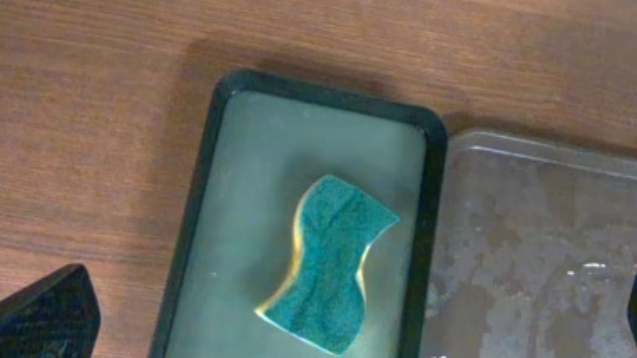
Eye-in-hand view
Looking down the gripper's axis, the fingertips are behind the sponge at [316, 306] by 213 millimeters.
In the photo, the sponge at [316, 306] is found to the left of the gripper.
